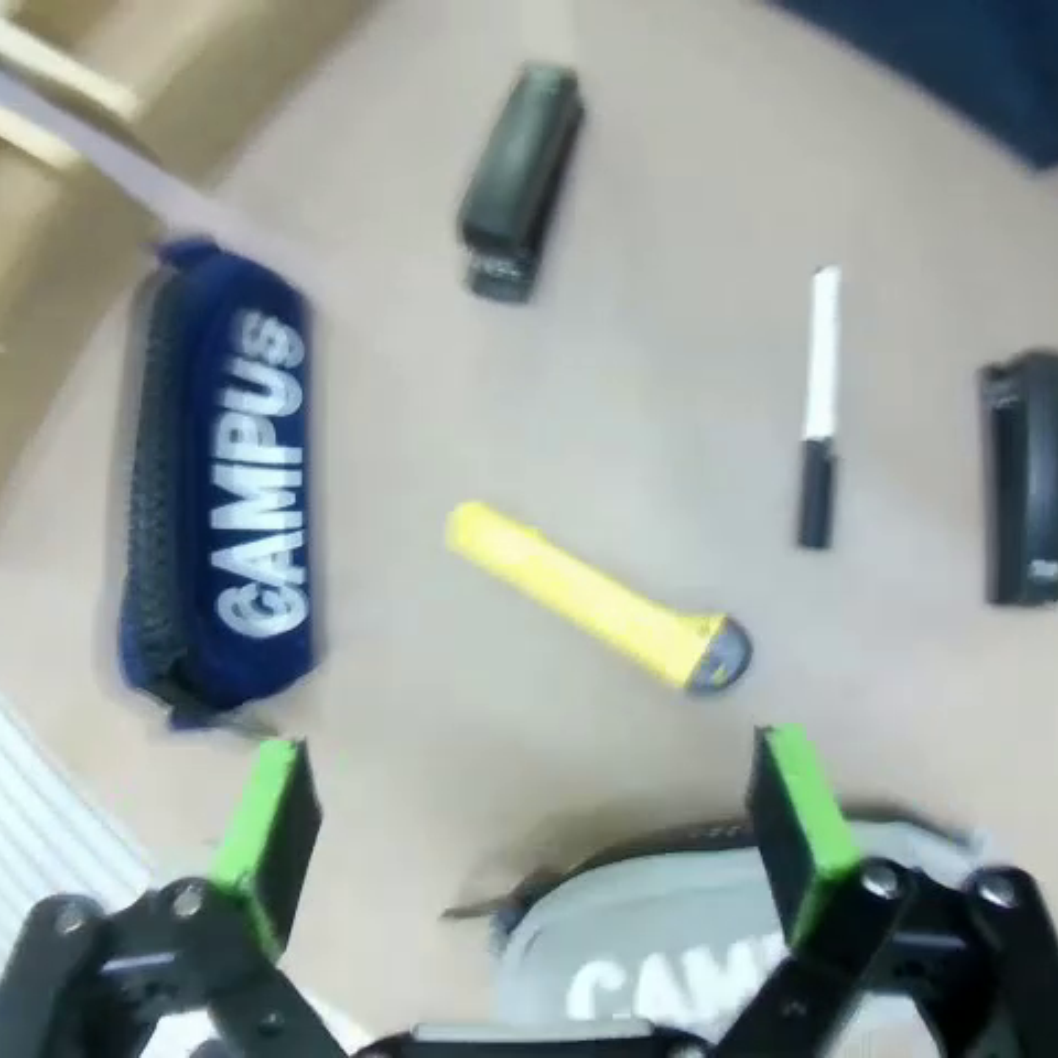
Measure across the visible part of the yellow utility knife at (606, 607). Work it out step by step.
True size ≈ 14.8 cm
Endpoints: (446, 534), (743, 670)
Size in the image = √((743 − 446)² + (670 − 534)²) = 327 px
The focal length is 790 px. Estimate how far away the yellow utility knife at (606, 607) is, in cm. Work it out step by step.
Distance = focal length × true size ÷ size in the image = 790 × 14.8 ÷ 327 = 35.8 cm
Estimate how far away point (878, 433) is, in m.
0.34
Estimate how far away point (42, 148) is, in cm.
33.1
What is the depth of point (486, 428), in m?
0.37
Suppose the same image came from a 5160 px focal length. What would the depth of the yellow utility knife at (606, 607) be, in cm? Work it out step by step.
Distance = focal length × true size ÷ size in the image = 5160 × 14.8 ÷ 327 = 233.5 cm
